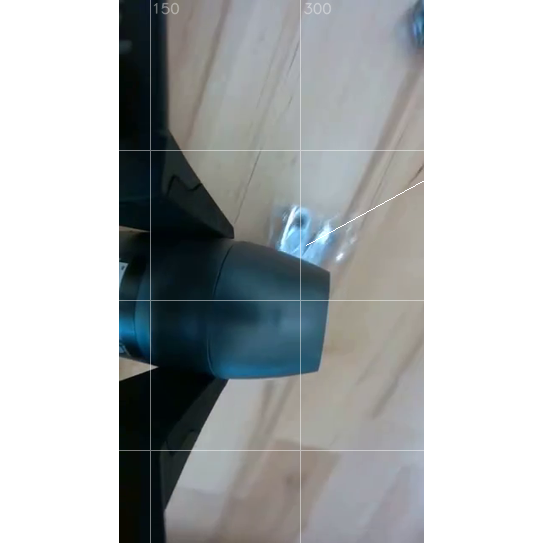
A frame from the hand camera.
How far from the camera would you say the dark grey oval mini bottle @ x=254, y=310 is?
7.4 cm.
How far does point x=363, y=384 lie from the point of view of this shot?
15.8 cm.
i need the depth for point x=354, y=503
18.2 cm.
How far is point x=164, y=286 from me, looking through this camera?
7.4 cm.
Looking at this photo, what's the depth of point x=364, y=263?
13.8 cm.
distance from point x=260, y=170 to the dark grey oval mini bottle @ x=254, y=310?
7.4 cm.
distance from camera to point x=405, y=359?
15.6 cm.
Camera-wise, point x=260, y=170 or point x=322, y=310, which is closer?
Point x=322, y=310.
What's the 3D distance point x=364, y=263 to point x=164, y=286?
9.9 cm.
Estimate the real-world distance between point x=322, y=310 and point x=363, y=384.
10.3 cm.
